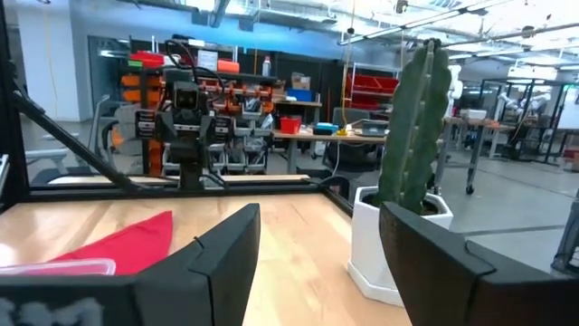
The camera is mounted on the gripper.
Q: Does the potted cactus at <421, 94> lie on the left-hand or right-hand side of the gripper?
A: Hmm, right.
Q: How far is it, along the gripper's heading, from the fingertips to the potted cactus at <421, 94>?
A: 0.285 metres more.
